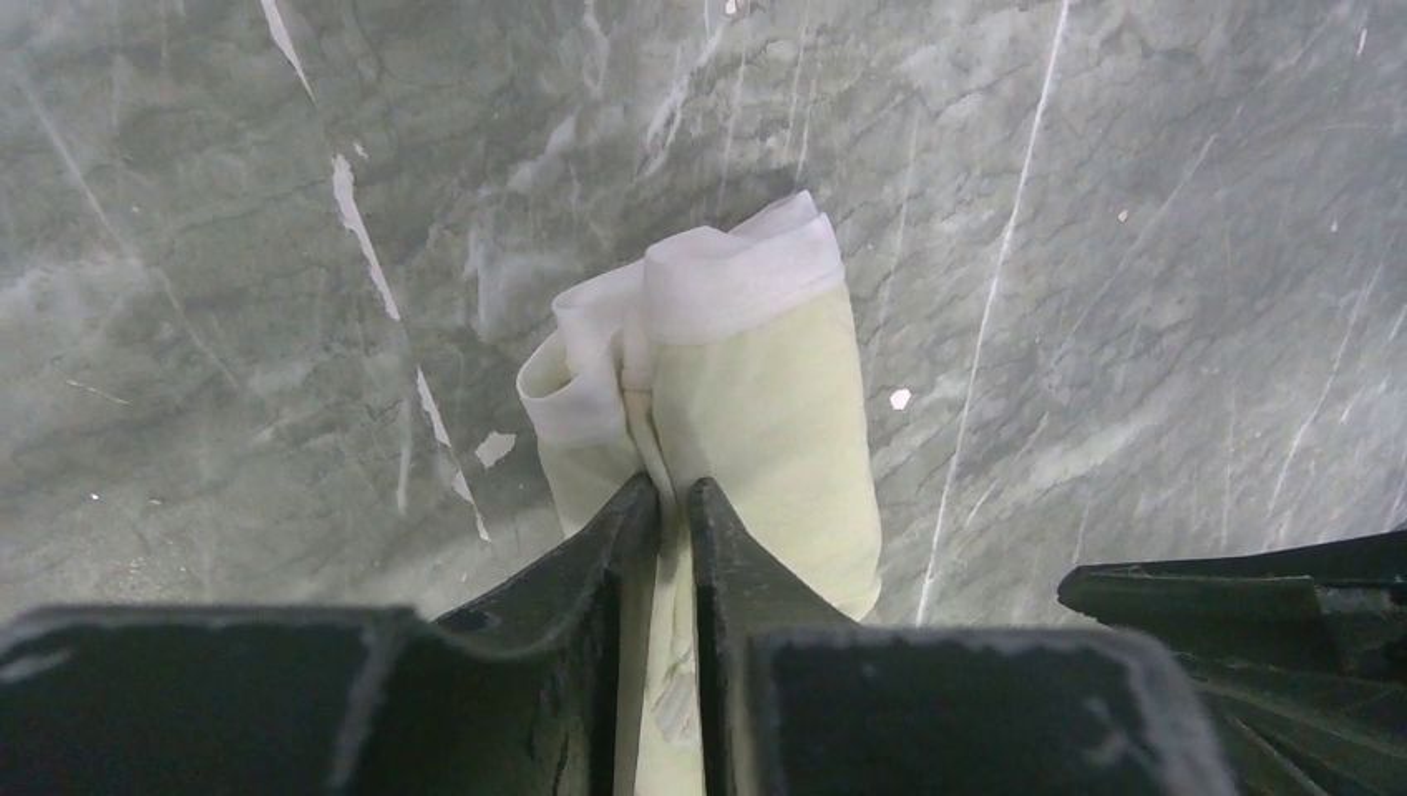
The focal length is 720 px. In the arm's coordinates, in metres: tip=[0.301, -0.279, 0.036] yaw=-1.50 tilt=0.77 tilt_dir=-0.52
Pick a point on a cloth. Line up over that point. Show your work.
Cloth: at (691, 377)
Going straight down, the gripper lands at: (672, 486)
Offset right in the picture ≈ 0.003 m
Offset up in the picture ≈ 0.024 m
Picture right, in the arm's axes = (cos(yaw), sin(yaw)) = (cos(-1.50), sin(-1.50)) = (0.071, -0.997)
Picture up, in the arm's axes = (-sin(yaw), cos(yaw)) = (0.997, 0.071)
Move = offset right × picture right + offset up × picture up = 0.003 × (0.071, -0.997) + 0.024 × (0.997, 0.071) = (0.024, -0.001) m
New position = tip + move = (0.301, -0.279) + (0.024, -0.001) = (0.325, -0.280) m
Length of the move = √(0.024² + (-0.001)²) = 0.024 m
Lined up already (within 0.02 m)? 0.024 ≥ 0.02, so no
